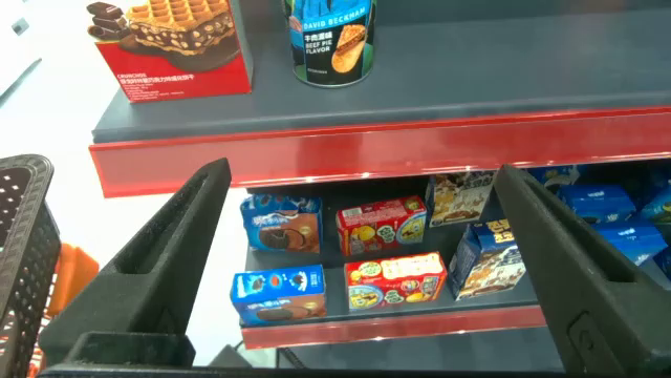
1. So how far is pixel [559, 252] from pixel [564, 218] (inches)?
0.5 in
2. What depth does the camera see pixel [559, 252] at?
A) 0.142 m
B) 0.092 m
B
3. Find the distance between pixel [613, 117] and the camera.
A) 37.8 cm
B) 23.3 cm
B
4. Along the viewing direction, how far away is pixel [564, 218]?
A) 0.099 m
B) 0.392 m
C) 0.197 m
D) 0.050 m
A
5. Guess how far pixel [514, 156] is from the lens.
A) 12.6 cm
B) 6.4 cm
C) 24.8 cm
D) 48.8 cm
C
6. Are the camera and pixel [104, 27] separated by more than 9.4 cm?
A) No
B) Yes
B
